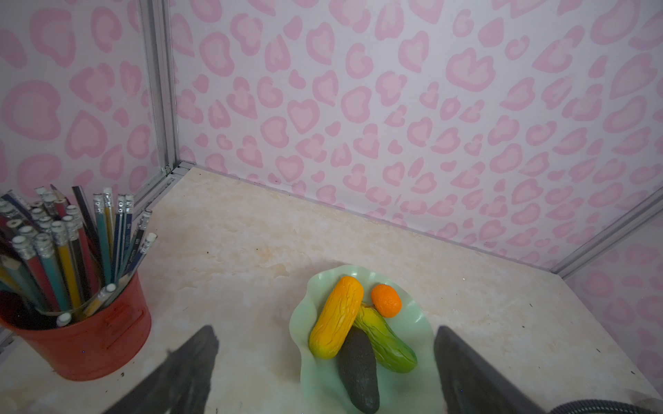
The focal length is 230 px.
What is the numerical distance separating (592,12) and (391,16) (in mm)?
352

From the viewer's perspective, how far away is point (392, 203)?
0.646 m

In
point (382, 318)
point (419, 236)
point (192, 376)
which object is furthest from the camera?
point (419, 236)

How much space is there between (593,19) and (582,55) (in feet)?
0.175

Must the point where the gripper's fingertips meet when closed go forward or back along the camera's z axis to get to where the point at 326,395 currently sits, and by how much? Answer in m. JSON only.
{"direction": "forward", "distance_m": 0.199}

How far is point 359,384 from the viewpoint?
0.966 feet

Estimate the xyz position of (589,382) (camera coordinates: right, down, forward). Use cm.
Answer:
(52.7, 32.4, 45.8)

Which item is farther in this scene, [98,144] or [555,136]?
[555,136]

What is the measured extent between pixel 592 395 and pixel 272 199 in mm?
736

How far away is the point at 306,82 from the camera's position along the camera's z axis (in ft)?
1.611

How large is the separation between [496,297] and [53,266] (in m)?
0.750

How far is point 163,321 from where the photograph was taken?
0.317 m

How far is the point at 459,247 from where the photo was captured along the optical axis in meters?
0.660

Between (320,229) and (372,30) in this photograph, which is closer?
(372,30)

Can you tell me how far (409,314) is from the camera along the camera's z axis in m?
0.384

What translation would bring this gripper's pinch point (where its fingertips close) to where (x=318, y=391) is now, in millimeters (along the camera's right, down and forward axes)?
(-5, 163, 192)

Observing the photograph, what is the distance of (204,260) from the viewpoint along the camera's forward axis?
40.0 centimetres

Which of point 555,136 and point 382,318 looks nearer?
point 382,318

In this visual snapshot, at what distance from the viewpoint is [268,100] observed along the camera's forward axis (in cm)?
51.4

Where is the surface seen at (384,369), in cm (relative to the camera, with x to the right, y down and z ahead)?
(9.3, 23.1, 35.0)

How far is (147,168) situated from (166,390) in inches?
24.10

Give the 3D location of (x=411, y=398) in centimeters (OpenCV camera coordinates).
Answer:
(11.8, 24.0, 30.9)

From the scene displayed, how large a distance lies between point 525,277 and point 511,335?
0.252m

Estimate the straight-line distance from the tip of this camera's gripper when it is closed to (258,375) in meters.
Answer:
0.276

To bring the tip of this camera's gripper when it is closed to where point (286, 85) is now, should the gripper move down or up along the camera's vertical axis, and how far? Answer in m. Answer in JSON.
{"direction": "up", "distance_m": 0.294}

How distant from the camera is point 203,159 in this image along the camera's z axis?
601 millimetres

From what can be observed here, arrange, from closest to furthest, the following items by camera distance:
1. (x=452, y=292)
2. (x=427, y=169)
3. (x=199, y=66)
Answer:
(x=199, y=66)
(x=452, y=292)
(x=427, y=169)
